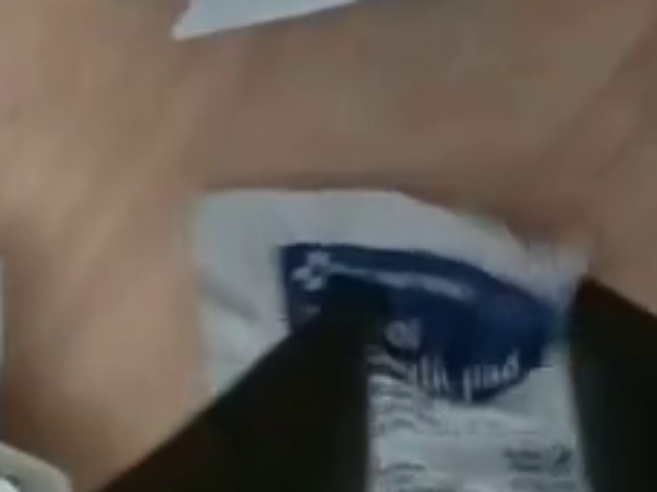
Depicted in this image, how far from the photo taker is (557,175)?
98 mm

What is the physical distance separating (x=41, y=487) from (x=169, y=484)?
0.206 ft

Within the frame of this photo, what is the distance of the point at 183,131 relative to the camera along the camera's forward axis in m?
0.10

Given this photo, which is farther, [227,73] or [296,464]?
[227,73]

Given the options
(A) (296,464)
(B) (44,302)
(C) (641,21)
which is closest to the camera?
(A) (296,464)

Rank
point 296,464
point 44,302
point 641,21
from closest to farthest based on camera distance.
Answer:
1. point 296,464
2. point 641,21
3. point 44,302

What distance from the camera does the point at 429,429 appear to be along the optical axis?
10.9 centimetres

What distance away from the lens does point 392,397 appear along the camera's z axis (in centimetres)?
10.6

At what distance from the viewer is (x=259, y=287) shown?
0.358 ft

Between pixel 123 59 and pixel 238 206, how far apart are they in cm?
2.0

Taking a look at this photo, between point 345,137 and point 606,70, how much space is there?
28 millimetres

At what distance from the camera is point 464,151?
0.10 metres

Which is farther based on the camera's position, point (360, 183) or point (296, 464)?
point (360, 183)

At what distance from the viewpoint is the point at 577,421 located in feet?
0.34

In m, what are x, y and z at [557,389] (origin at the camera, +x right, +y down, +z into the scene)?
(0.026, 0.016, 0.106)

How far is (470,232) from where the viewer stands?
0.336ft

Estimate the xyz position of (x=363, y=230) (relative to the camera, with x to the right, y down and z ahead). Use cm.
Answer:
(0.4, -0.2, 10.3)

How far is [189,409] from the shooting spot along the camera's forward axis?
0.394 feet

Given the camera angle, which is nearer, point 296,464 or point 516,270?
point 296,464

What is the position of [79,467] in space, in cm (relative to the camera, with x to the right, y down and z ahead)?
(-3.2, 2.8, 12.7)

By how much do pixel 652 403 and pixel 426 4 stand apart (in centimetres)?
4.2

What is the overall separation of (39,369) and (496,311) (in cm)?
5.7
